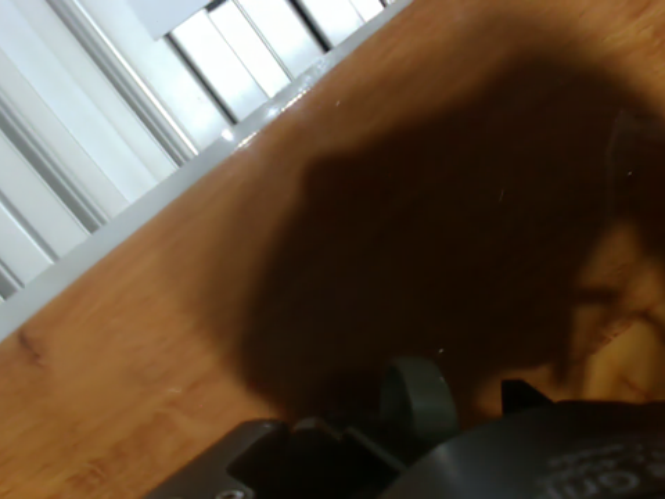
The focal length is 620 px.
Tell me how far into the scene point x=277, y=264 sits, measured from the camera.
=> 0.258 m.
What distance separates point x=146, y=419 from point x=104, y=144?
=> 0.116 m.
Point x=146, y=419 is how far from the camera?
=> 0.267 m.
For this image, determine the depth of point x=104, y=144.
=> 0.244 m.
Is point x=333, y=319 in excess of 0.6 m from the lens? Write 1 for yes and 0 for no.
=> 0
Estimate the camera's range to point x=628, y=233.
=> 0.267 m.
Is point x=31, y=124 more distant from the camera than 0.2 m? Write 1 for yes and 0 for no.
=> 1
